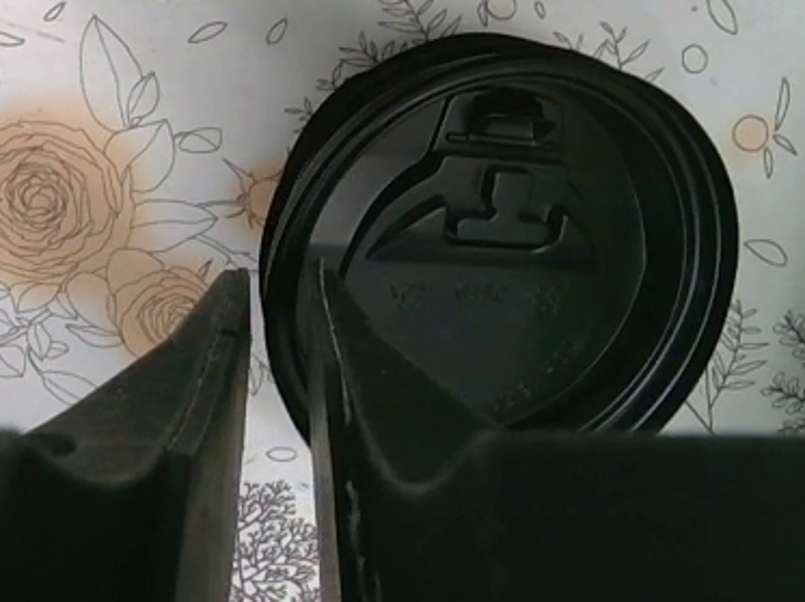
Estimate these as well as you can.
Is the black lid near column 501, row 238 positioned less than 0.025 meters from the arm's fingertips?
No.
